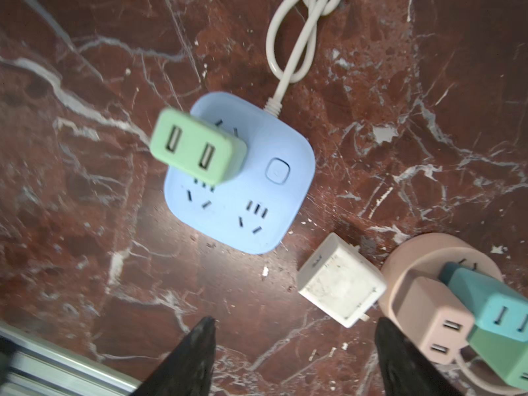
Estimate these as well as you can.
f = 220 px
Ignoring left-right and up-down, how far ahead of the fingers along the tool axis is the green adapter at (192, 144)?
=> approx. 53 millimeters
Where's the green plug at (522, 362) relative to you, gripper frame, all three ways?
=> right 160 millimeters / down 75 millimeters / forward 27 millimeters
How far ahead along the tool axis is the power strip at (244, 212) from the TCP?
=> approx. 88 millimeters
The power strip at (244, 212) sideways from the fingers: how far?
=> left 35 millimeters
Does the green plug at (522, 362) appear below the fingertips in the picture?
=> yes
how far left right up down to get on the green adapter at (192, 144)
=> left 50 millimeters / up 59 millimeters
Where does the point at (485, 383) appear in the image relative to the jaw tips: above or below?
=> below
